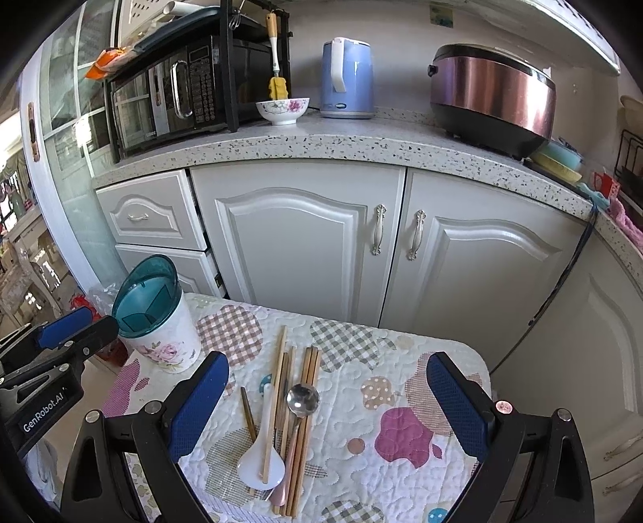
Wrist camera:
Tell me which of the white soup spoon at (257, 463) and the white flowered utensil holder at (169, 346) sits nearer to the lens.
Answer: The white soup spoon, by the look of it.
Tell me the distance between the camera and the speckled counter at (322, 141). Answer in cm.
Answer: Close to 34.0 cm.
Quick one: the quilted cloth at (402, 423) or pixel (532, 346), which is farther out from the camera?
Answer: Pixel (532, 346), it's more distant.
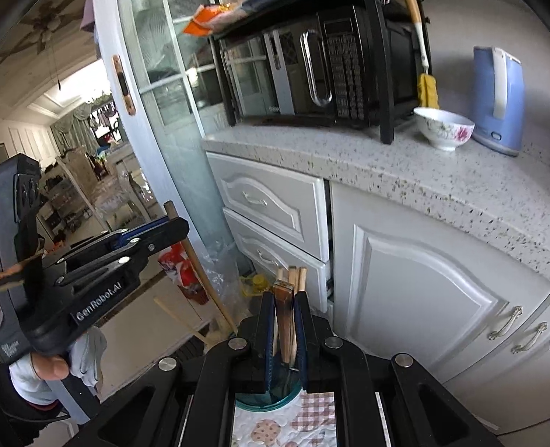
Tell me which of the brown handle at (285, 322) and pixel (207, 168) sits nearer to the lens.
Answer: The brown handle at (285, 322), by the look of it.
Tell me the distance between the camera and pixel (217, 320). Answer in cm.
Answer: Close to 89.6 cm.
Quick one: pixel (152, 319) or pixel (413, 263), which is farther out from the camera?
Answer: Pixel (152, 319), it's more distant.
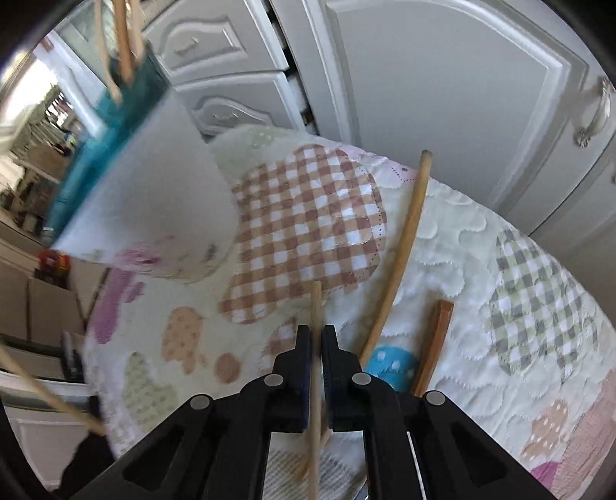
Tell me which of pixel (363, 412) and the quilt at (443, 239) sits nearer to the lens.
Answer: Pixel (363, 412), by the look of it.
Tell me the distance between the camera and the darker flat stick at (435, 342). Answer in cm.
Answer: Close to 11.2 cm.
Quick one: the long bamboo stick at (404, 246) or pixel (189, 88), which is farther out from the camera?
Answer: Pixel (189, 88), it's more distant.
